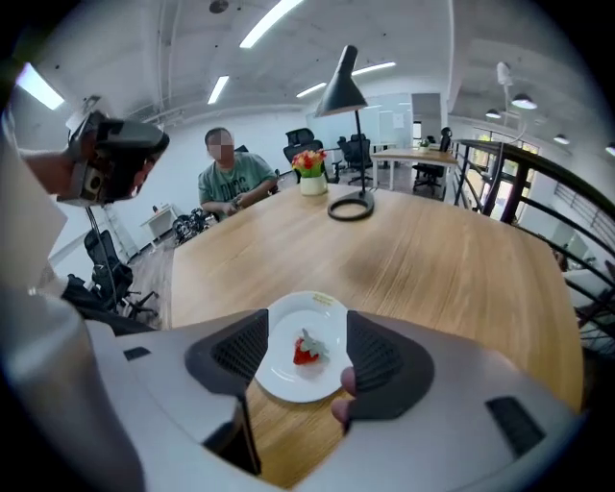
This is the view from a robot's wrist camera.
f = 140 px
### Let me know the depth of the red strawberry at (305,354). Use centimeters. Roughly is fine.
~16 cm.

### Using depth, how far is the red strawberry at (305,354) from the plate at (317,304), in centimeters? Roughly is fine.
~8 cm.

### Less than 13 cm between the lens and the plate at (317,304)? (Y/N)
N.

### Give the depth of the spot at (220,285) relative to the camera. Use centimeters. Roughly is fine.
~29 cm.

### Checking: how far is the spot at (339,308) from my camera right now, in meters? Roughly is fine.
~0.20 m.

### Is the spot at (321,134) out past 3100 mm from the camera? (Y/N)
Y.

